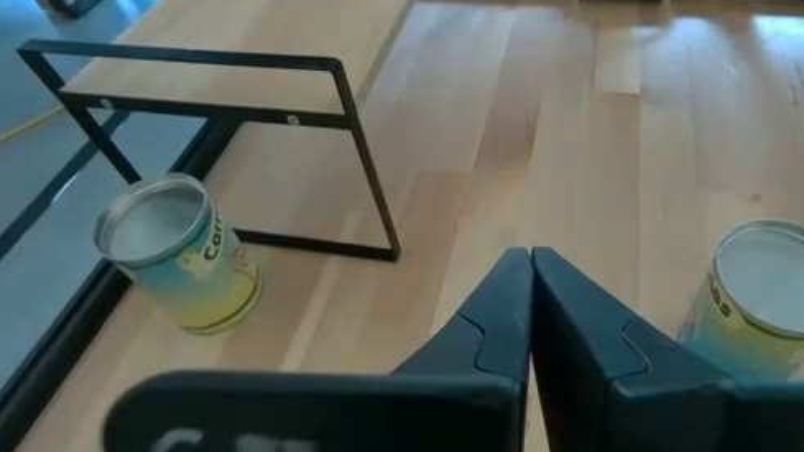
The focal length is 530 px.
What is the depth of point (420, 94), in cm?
53.8
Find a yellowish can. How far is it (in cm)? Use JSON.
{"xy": [776, 298], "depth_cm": 26.7}
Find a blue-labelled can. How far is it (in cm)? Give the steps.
Position in the image: (166, 239)
Edges: (127, 194), (245, 313)
Apparent span = sqrt((245 - 127)^2 + (313 - 194)^2) = 168 px
Real span ≈ 11.2 cm
Distance = focal length * real span / apparent span = 530 * 11.2 / 168 = 35.3 cm
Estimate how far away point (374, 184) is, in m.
0.346
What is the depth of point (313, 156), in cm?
48.9
